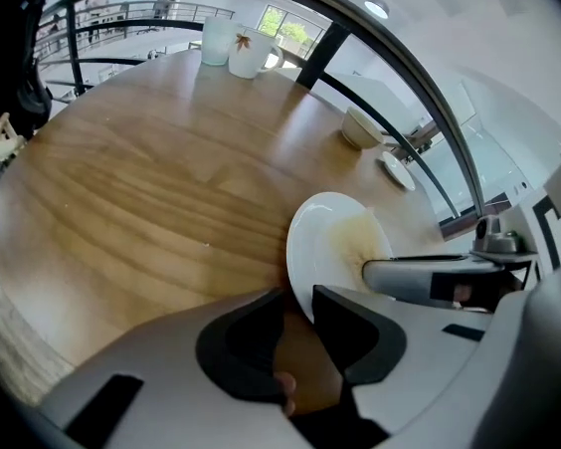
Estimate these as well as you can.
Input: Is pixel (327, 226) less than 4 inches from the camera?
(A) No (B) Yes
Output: (A)
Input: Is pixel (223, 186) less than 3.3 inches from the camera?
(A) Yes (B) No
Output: (B)
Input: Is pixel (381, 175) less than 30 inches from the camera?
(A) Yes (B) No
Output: (A)
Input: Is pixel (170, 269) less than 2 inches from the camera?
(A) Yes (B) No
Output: (B)
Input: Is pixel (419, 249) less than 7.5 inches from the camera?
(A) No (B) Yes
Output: (A)
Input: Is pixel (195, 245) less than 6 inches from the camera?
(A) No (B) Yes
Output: (B)
